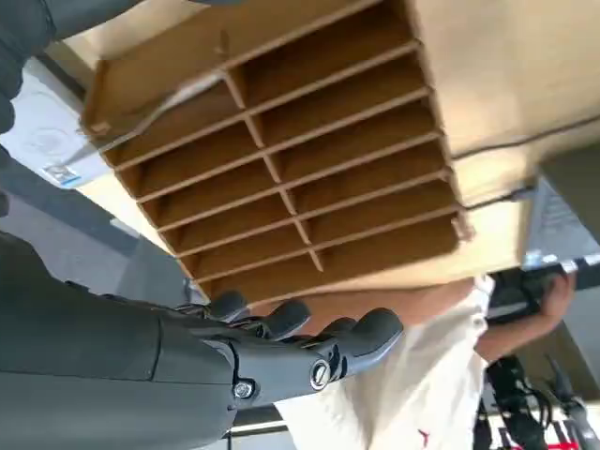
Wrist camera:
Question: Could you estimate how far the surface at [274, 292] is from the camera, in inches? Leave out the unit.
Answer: 13.0

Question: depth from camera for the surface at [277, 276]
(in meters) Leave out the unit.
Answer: 0.338

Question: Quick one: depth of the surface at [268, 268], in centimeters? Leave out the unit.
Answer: 34.3

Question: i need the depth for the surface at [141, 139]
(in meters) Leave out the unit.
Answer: 0.280

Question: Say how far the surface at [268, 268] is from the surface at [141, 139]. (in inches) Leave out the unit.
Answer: 5.7

